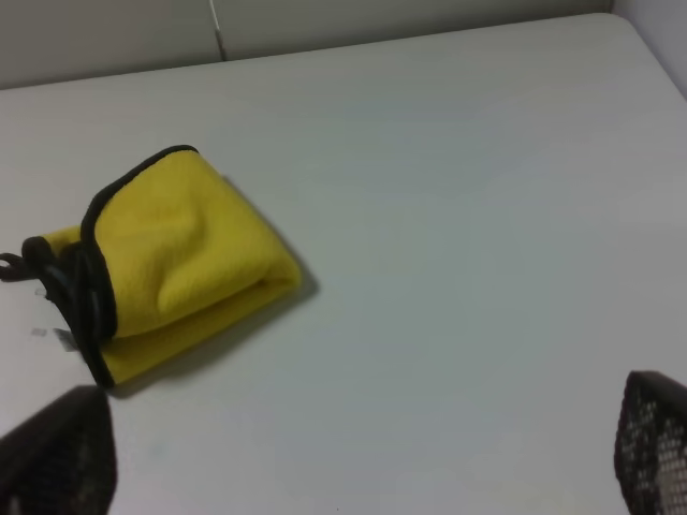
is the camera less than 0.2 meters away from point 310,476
No
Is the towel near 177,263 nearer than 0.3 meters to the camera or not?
No
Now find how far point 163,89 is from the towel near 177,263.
0.271 meters
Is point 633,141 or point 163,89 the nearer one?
Point 633,141
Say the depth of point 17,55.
0.610 meters
